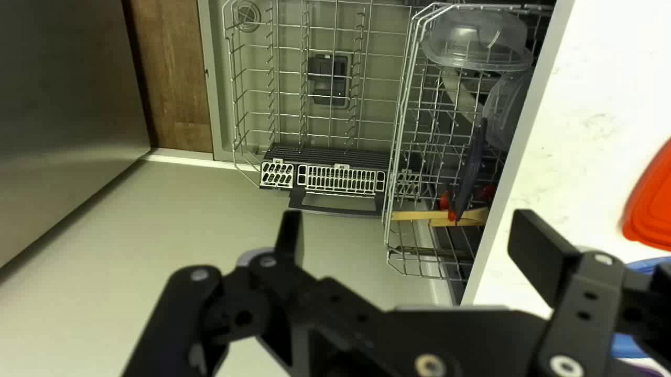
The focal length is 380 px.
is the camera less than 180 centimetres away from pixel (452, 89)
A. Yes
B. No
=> A
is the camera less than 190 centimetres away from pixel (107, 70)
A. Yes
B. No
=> A
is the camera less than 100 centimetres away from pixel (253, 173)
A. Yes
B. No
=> B
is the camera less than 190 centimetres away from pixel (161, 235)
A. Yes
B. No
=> A
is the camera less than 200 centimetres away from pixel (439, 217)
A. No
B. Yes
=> B
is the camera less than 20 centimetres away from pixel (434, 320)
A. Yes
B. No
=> A
